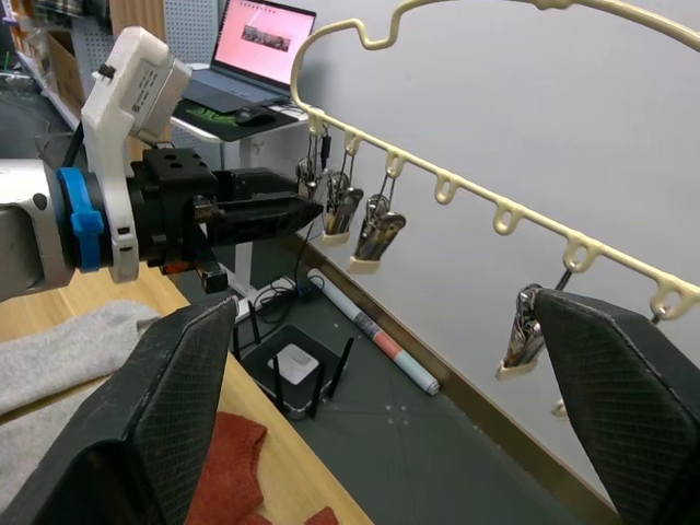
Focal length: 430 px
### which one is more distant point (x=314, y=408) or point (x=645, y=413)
Point (x=314, y=408) is the farther one.

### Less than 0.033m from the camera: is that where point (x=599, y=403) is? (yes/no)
No.

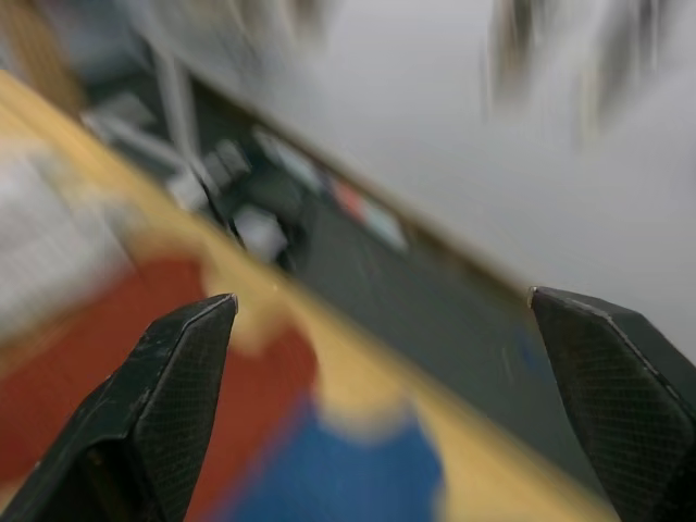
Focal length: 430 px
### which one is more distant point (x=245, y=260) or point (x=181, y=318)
Point (x=245, y=260) is the farther one.

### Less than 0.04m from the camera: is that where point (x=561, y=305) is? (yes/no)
No.

